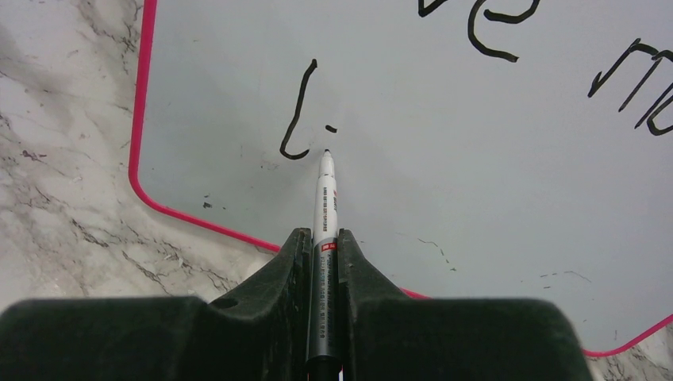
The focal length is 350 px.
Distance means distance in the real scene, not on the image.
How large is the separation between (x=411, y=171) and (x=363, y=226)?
5.2 centimetres

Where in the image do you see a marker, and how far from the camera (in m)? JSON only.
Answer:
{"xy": [325, 194], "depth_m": 0.158}

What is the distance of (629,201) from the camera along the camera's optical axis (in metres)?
0.21

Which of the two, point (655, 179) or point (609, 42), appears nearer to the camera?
point (609, 42)

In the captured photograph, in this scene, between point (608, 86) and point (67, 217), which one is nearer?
point (608, 86)

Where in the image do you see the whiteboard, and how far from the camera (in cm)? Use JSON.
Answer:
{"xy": [492, 206], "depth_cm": 22.2}

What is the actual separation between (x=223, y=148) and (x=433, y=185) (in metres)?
0.13

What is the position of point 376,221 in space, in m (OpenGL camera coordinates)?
(0.026, -0.020, -0.233)

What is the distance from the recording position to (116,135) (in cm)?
26.1

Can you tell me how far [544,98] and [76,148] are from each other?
312mm

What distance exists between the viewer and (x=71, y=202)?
0.791 feet

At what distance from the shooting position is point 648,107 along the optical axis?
182 millimetres

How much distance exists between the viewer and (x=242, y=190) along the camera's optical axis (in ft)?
0.74

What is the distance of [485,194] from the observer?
0.712 feet

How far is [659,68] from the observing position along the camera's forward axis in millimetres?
171

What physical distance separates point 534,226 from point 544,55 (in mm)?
112

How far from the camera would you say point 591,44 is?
0.549 feet

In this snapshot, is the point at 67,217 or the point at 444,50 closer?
the point at 444,50

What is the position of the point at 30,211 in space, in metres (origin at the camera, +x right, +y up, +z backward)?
(-0.211, -0.013, -0.233)
